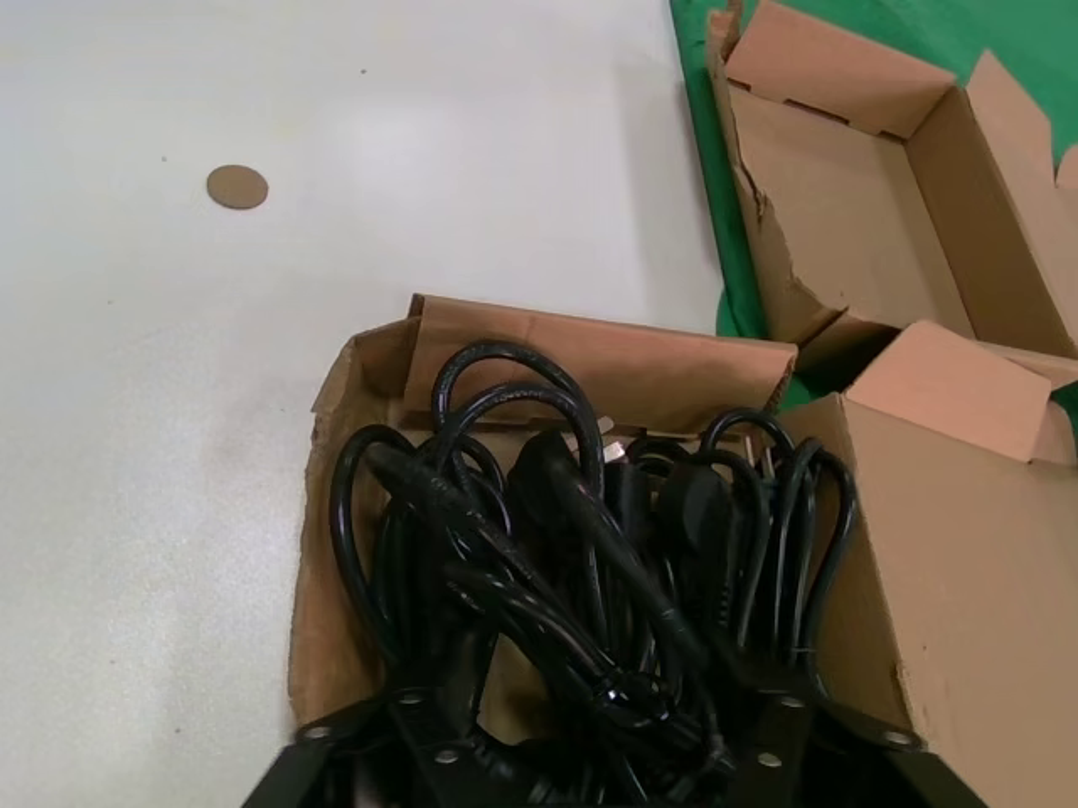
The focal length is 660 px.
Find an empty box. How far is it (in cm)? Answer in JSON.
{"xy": [859, 202], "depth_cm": 45.4}
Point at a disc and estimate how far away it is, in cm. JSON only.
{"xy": [238, 187], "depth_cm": 30.2}
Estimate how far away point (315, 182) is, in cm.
31.8
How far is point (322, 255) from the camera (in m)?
0.302
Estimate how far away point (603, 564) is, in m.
0.163
